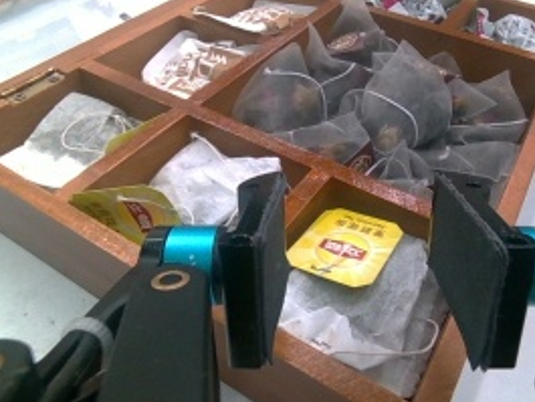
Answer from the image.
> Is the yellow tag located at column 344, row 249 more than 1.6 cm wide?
yes
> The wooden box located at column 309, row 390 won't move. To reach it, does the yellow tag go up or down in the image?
down
